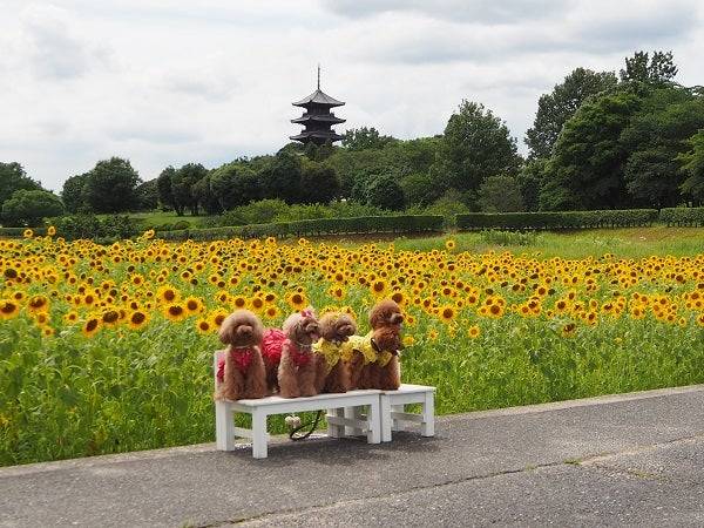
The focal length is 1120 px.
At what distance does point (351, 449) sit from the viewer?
6.47 metres

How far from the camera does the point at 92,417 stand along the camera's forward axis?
21.7 feet

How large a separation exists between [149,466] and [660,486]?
266 cm

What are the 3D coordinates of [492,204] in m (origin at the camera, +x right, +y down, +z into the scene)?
(8.94, -3.78, 71.50)

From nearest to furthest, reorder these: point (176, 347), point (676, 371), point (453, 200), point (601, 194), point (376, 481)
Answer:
point (376, 481), point (176, 347), point (676, 371), point (601, 194), point (453, 200)

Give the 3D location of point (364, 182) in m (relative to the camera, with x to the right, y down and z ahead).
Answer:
(0.87, -5.75, 79.06)

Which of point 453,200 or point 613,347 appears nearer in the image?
point 613,347

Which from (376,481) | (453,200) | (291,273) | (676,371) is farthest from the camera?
(453,200)

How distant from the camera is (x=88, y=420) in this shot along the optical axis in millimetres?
6609

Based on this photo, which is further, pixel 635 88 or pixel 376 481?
pixel 635 88

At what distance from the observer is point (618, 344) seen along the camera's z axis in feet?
33.7

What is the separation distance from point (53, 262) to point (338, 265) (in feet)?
13.1

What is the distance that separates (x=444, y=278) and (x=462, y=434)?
22.0 ft

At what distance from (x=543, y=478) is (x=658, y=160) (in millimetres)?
56298

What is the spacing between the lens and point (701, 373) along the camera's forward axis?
9766 millimetres

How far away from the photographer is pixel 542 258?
866 inches

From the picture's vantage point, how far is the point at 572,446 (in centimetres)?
657

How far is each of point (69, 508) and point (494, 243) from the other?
81.8ft

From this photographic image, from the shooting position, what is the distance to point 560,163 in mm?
64625

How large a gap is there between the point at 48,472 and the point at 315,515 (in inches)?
63.7

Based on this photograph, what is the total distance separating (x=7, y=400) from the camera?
20.8ft

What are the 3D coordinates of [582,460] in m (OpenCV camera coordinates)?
(1.28, 1.09, 6.22)

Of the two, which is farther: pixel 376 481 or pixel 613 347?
pixel 613 347
